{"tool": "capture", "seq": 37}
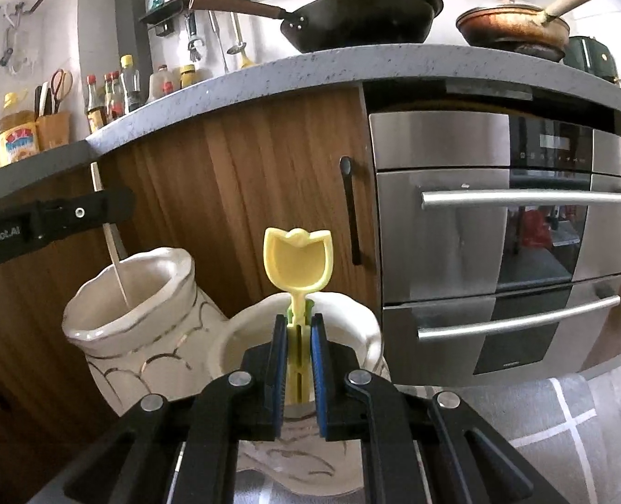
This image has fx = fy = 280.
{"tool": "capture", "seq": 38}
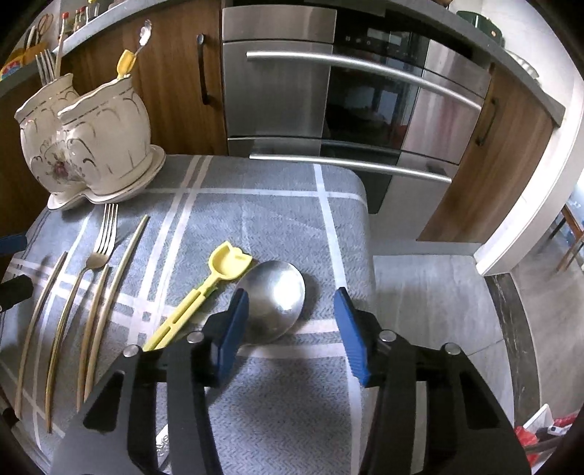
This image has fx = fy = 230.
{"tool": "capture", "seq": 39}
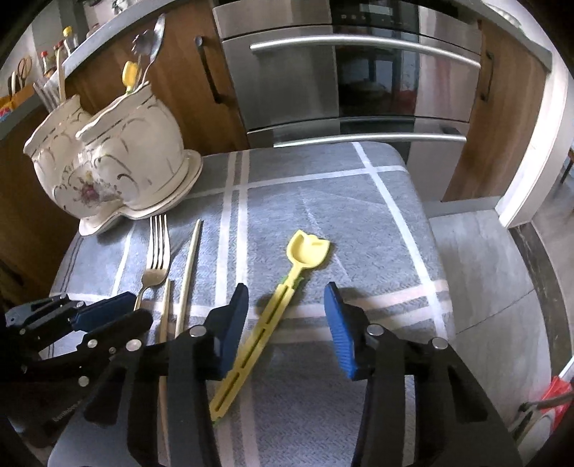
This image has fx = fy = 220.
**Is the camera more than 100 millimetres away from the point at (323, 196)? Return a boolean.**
True

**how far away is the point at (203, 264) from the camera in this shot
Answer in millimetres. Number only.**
156

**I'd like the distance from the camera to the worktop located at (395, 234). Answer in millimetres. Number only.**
143

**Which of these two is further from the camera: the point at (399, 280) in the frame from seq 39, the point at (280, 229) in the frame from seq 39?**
point at (280, 229) in the frame from seq 39

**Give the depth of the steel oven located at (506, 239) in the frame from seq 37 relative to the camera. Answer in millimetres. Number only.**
362

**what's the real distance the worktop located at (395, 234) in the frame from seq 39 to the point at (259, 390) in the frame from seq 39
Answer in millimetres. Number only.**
134

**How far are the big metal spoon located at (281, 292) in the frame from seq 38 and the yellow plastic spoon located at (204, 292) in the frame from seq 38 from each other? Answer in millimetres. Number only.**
47

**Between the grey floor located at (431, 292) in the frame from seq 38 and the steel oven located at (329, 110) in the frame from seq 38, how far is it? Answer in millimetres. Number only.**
715

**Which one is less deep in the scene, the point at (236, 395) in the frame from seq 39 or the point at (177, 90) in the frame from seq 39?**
point at (236, 395) in the frame from seq 39

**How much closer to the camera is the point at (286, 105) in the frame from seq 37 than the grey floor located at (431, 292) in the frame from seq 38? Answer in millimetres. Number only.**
376

